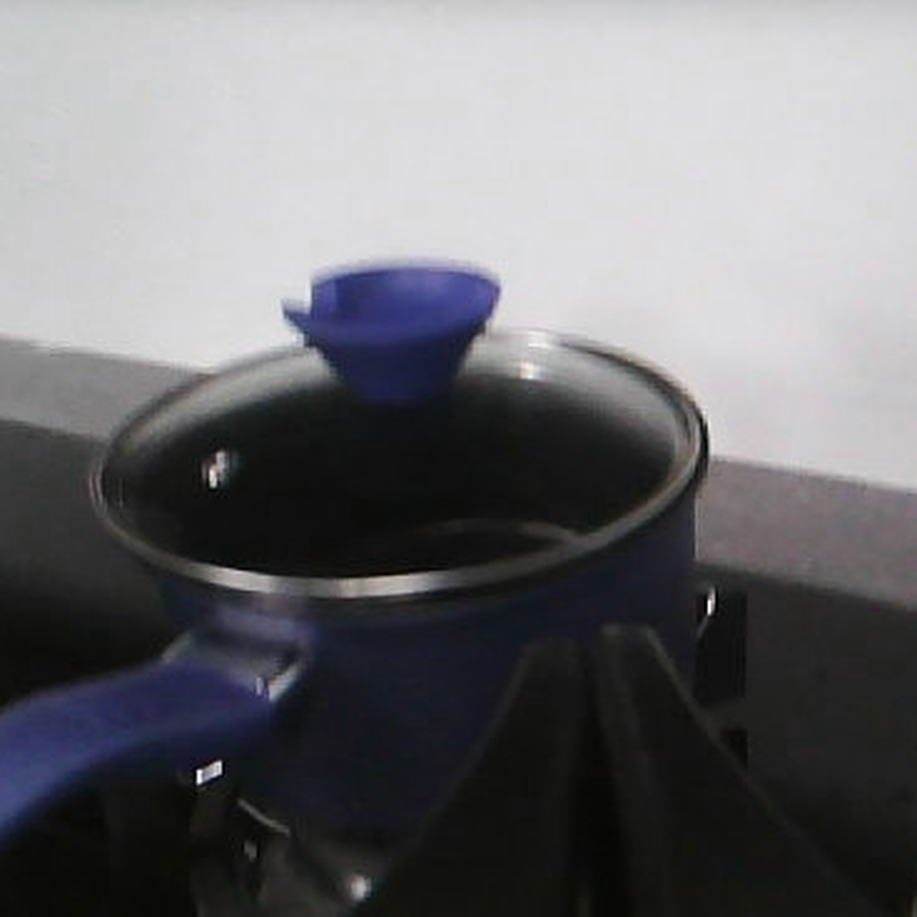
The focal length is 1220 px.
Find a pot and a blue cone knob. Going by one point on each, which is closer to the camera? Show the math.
Pot: at (365, 591), depth ≈ 28.2 cm
Blue cone knob: at (397, 330), depth ≈ 31.5 cm
Compare the depths: 28.2 < 31.5
Closer: pot
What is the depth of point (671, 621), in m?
0.344
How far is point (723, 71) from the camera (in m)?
0.554
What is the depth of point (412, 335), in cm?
31.5
